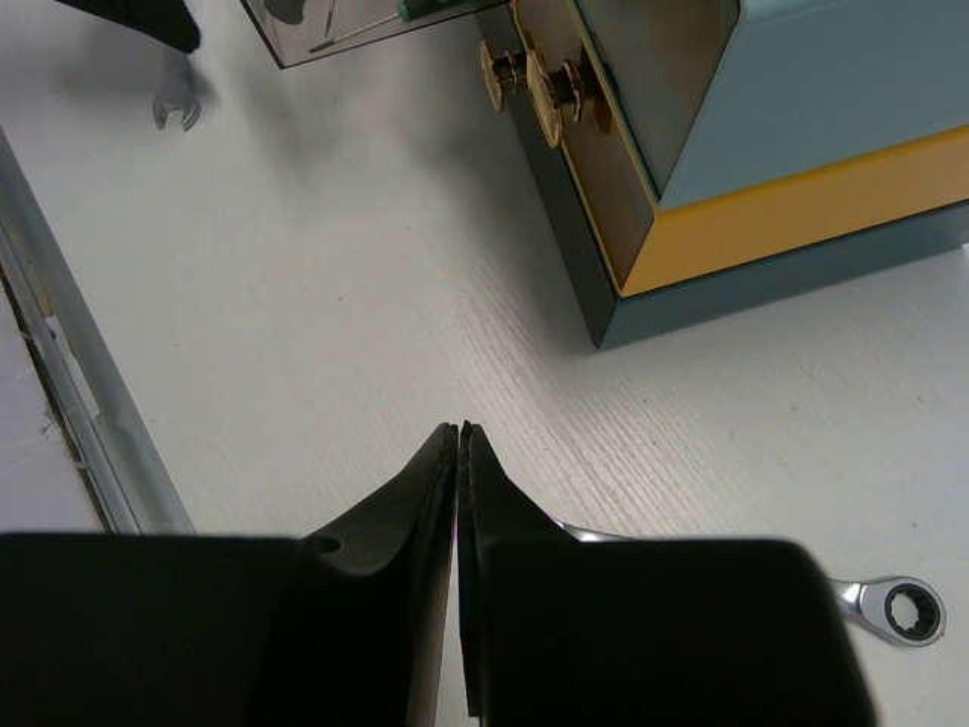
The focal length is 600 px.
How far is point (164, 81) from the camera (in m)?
0.401
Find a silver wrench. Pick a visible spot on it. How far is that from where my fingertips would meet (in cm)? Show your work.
Where the fingertips would meet: pixel (459, 438), depth: about 14.9 cm
Silver wrench: pixel (866, 602), depth: about 29.1 cm
Ahead = object depth - fingertip depth = 29.1 - 14.9 = 14.2 cm
Right of the fingertips: about 19.6 cm
Down from the fingertips: about 9.7 cm
Distance = sqrt(ahead^2 + right^2 + down^2) = sqrt(14.2^2 + 19.6^2 + 9.7^2) = 26.1 cm
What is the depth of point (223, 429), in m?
0.336
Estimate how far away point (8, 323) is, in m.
0.355
